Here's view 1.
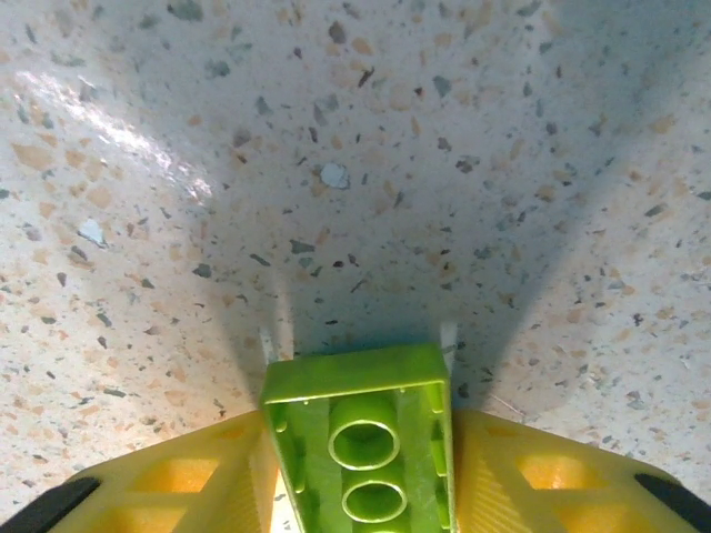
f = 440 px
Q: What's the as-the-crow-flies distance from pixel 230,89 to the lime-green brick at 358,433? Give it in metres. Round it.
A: Roughly 0.06 m
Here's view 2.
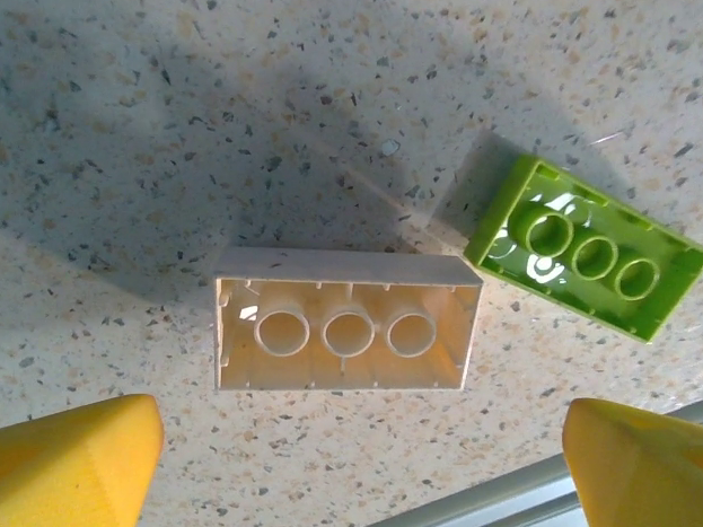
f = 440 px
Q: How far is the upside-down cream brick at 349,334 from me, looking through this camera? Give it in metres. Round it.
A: Roughly 0.11 m
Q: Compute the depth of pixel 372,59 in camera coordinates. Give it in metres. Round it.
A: Roughly 0.11 m
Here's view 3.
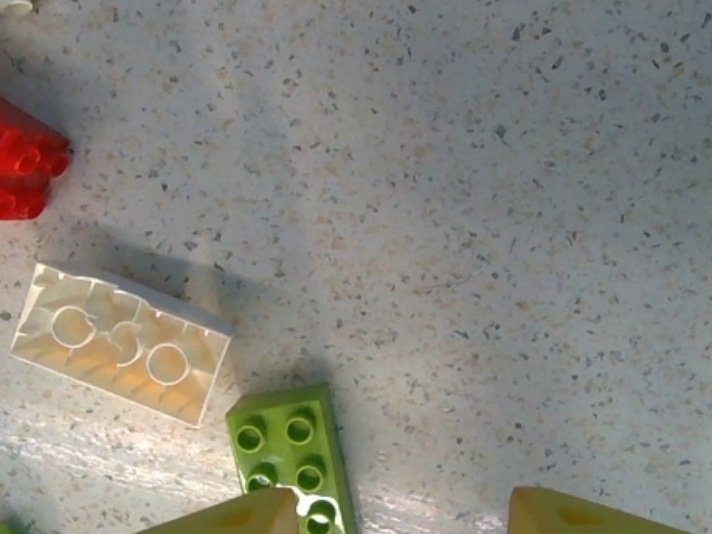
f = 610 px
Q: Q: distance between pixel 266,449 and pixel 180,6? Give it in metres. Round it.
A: Roughly 0.15 m
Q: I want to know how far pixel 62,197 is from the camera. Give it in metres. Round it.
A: Roughly 0.21 m
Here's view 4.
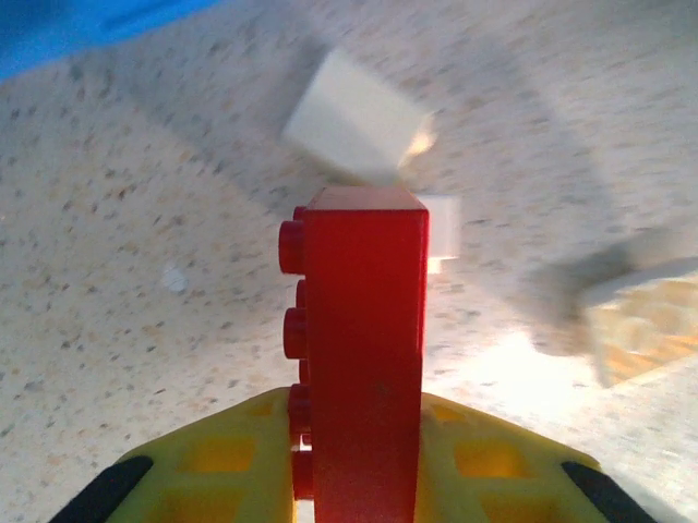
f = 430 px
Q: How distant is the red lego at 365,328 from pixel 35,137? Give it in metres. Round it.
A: Roughly 0.13 m
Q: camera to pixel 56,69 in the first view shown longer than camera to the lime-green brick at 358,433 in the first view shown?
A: No
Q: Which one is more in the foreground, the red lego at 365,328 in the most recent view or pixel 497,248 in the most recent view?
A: The red lego at 365,328 in the most recent view
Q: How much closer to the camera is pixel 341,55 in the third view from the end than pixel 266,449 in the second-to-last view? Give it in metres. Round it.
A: 0.09 m
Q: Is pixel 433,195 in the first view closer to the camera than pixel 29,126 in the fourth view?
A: Yes
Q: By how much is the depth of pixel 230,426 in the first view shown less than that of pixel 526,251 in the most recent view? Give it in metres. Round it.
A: 0.08 m
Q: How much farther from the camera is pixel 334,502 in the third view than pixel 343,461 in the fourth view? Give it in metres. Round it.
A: 0.12 m
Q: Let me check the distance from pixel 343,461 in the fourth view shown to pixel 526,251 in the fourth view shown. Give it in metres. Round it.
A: Roughly 0.12 m
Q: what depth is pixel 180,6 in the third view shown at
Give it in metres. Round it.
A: Roughly 0.20 m
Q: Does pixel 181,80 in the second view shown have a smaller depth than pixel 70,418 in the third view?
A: Yes
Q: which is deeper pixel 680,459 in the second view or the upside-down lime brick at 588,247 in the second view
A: The upside-down lime brick at 588,247 in the second view
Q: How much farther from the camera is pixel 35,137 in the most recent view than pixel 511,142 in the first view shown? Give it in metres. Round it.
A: 0.06 m
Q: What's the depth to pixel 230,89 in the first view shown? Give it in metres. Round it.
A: Roughly 0.06 m
